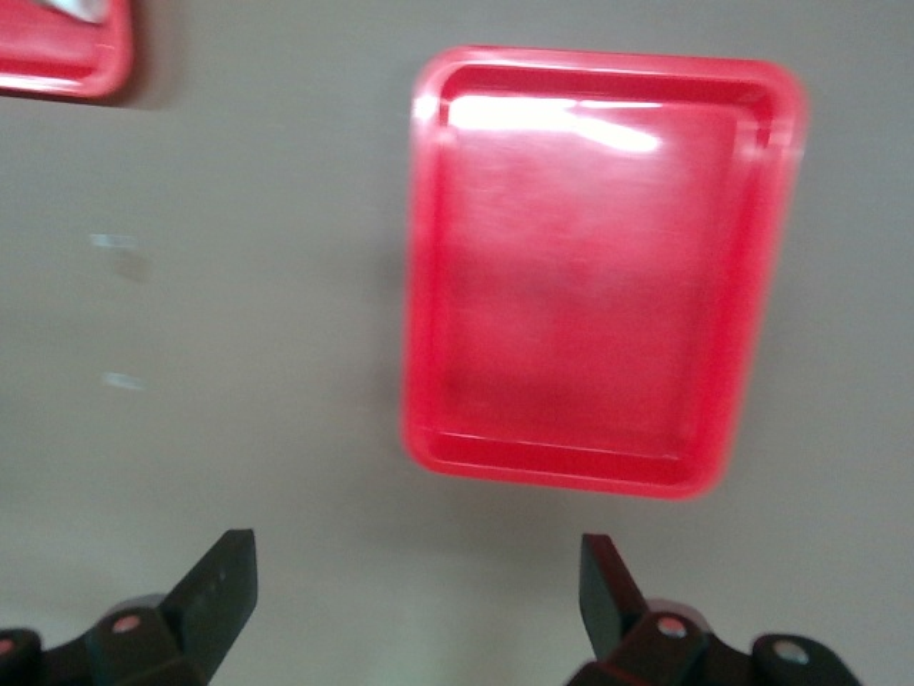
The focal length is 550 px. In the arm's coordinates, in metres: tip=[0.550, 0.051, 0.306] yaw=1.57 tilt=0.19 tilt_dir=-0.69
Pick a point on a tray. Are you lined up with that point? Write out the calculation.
Tray: pixel (601, 273)
Spot straight below the gripper: (488, 320)
Gap right in the picture: about 0.091 m
Gap up in the picture: about 0.040 m
Picture right, in the arm's axes = (cos(yaw), sin(yaw)) = (cos(1.57), sin(1.57)) = (0.001, 1.000)
Picture up, in the arm's axes = (-sin(yaw), cos(yaw)) = (-1.000, 0.001)
Move = gap right * picture right + gap up * picture up = 0.091 * (0.001, 1.000) + 0.040 * (-1.000, 0.001) = (-0.040, 0.091) m
Goal = tip + move = (0.550, 0.051) + (-0.040, 0.091) = (0.510, 0.142) m
Distance to move = sqrt((-0.040)^2 + 0.091^2) = 0.099 m
Lined up (within 0.02 m)? 0.099 >= 0.02, so no
